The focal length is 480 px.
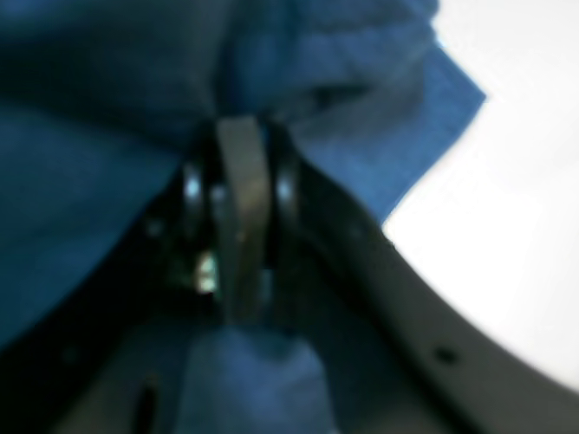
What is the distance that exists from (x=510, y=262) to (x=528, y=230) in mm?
11

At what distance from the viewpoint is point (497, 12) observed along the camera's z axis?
0.399 feet

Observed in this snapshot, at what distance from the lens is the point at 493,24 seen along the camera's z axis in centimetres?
12.3

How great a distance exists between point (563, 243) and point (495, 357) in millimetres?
119

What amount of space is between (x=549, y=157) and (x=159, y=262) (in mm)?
121

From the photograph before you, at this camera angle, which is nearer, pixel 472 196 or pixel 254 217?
pixel 254 217

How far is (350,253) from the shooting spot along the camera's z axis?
7.7 cm

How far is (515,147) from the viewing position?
140 mm

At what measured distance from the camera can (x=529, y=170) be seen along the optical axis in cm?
14.5

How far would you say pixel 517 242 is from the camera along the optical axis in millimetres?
154

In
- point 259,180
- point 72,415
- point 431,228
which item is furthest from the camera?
point 431,228

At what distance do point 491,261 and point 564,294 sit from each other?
0.121ft

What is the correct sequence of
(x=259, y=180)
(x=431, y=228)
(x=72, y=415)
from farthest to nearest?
(x=431, y=228) > (x=259, y=180) > (x=72, y=415)

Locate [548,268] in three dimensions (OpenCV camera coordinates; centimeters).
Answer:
(8.4, 1.7, 16.3)

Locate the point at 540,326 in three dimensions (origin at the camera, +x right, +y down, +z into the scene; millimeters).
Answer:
(86, 38, 173)

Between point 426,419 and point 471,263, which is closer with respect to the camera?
point 426,419

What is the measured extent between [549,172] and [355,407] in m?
0.106

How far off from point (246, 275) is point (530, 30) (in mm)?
98

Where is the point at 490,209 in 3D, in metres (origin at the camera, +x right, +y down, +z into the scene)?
(0.059, -0.003, 0.146)

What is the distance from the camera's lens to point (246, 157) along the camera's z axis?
0.098 metres

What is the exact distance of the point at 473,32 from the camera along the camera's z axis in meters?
0.121

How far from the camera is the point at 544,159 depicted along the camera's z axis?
5.70 inches

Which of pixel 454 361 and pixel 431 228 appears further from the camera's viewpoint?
pixel 431 228
